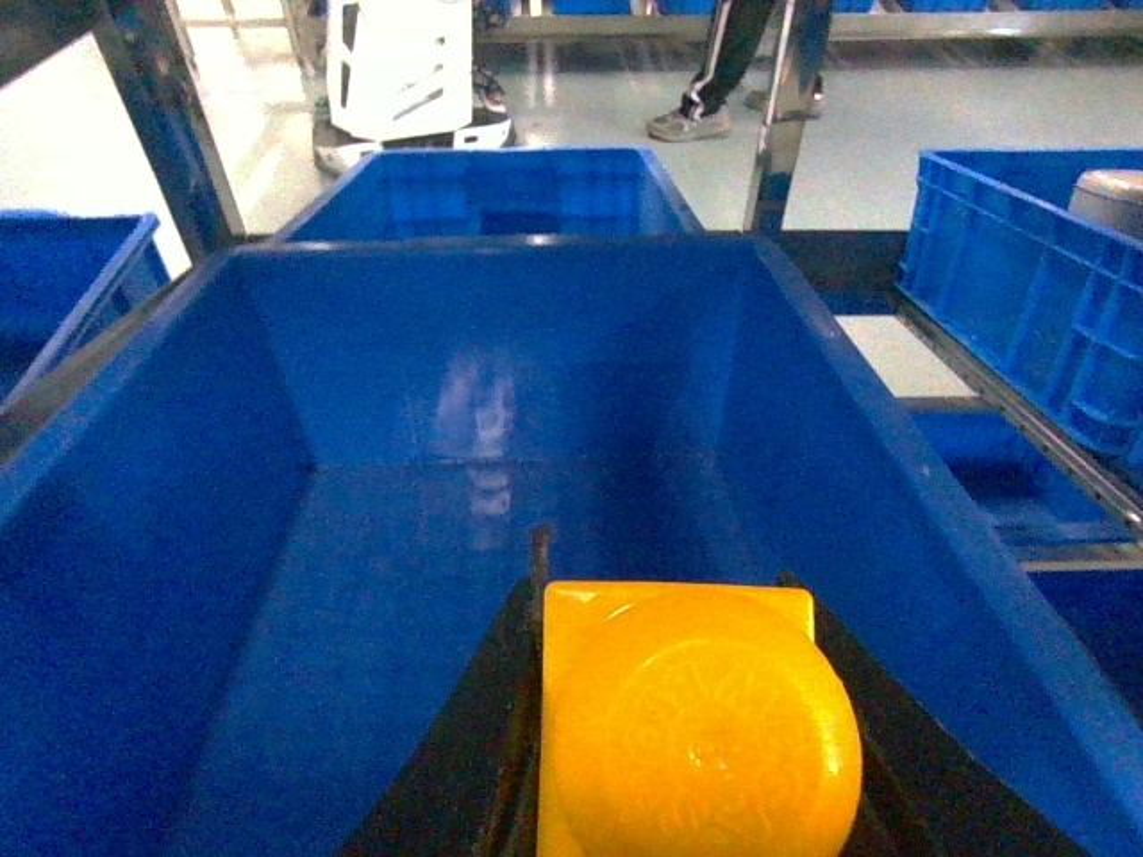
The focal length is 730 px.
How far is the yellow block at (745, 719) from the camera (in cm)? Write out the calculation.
Real span ≈ 2.8 cm
Edges: (542, 719), (856, 719)
Span in pixels = 856 - 542 = 314 px
Distance from the camera = focal length × real span / span in pixels = 730 × 2.8 / 314 = 6.5 cm
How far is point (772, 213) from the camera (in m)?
0.839
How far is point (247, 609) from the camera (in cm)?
42.2
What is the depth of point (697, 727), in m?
0.063
